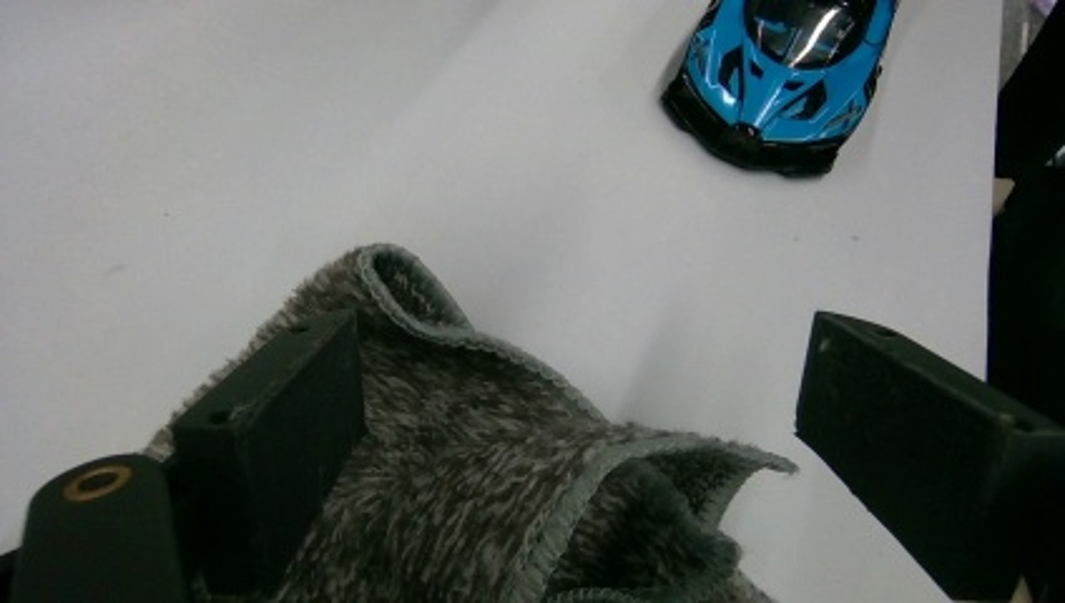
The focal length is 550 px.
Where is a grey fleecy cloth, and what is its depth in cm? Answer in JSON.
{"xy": [508, 498], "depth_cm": 9.8}
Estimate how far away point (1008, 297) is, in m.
0.273
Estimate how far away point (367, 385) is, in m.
0.136
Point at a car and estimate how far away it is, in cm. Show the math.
Position in the image: (767, 94)
Endpoints: (686, 50), (873, 97)
Size in pixels = sqrt((873 - 686)**2 + (97 - 50)**2) = 193 px
True size ~ 6.8 cm
Distance = focal length * true size / size in pixels = 550 * 6.8 / 193 = 19.4 cm
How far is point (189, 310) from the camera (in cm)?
15.8
